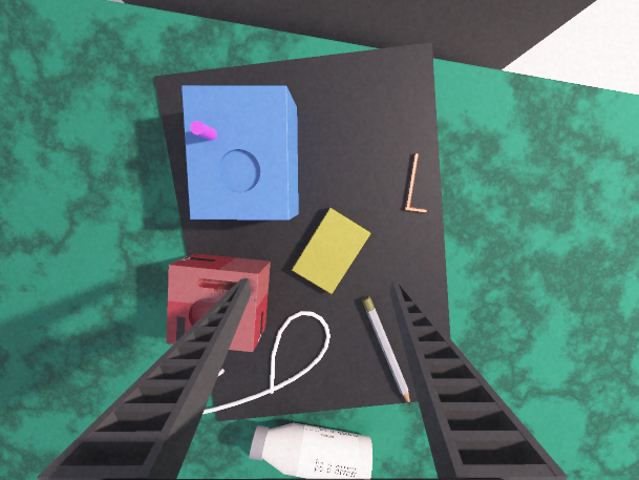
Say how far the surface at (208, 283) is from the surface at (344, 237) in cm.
14.1
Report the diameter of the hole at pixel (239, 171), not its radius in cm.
3.6
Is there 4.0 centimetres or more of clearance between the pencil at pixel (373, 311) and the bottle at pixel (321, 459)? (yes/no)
Yes.
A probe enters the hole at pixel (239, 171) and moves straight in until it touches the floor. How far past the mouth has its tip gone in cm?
0.4
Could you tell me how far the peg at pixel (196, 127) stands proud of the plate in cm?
2.3
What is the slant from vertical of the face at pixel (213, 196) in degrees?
90
